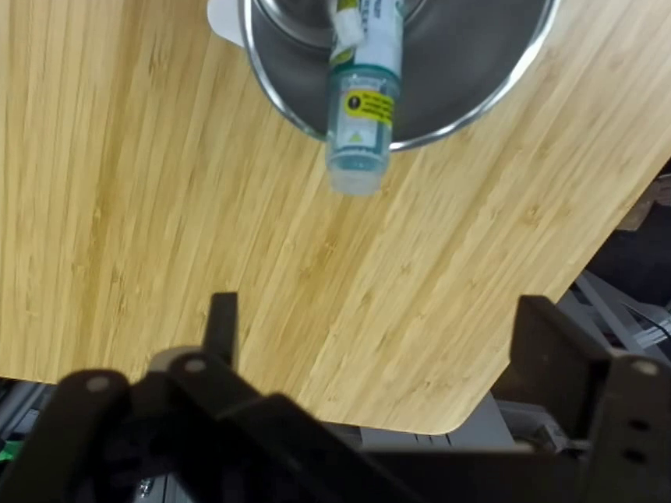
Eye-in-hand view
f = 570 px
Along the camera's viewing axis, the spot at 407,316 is 392 mm out.
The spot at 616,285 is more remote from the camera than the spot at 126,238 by 1507 mm.
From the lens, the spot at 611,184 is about 352 mm away.
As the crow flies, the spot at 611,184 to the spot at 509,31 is 202 mm.
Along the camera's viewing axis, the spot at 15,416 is 683 mm out.
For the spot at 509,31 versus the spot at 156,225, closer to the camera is the spot at 509,31.
